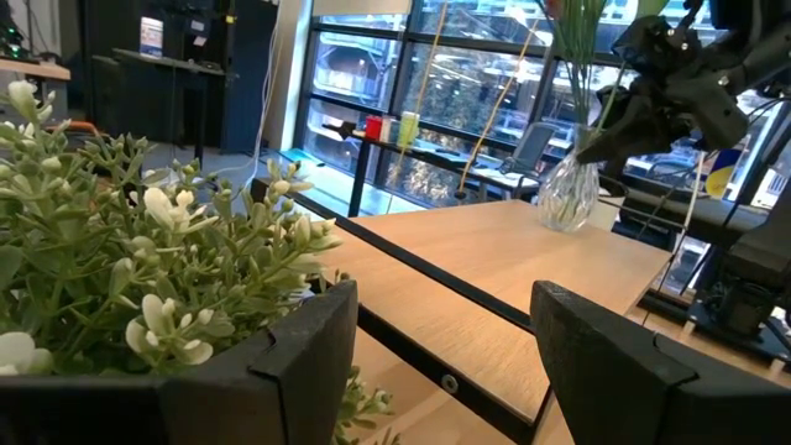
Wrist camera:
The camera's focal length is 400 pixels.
If the potted plant at column 171, row 346 must leave the photo by the nearest side, which way does it travel, left or right?
left
Which side of the leaf at column 12, row 257 needs a block so the potted plant at column 171, row 346 can't slide sideways into it, right or left, from the camera's view?
right
Taking image rows numbered from the top, is the row of the leaf at column 12, row 257 minus the row of the potted plant at column 171, row 346 positive or negative?
negative
